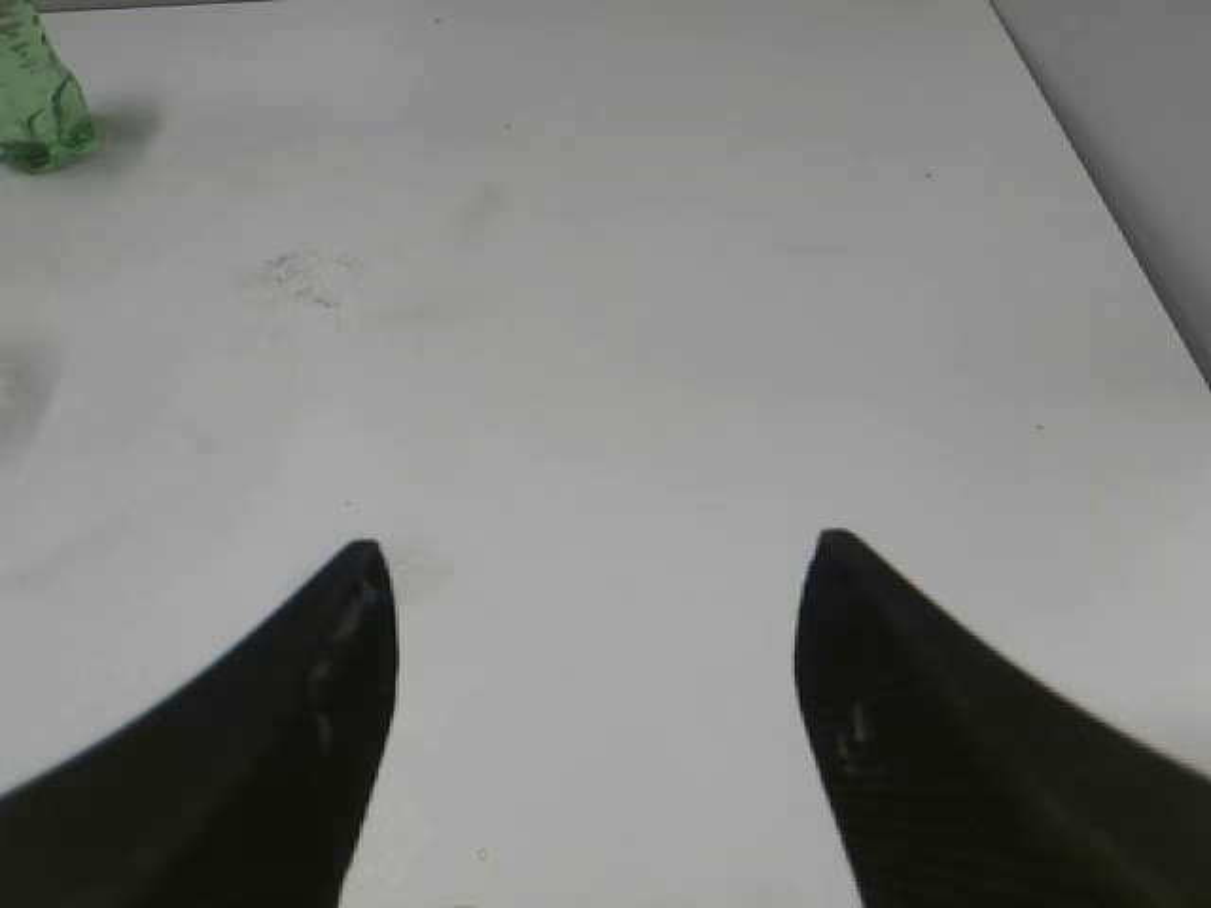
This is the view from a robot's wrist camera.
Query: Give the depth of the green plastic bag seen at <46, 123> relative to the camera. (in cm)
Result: 51.5 cm
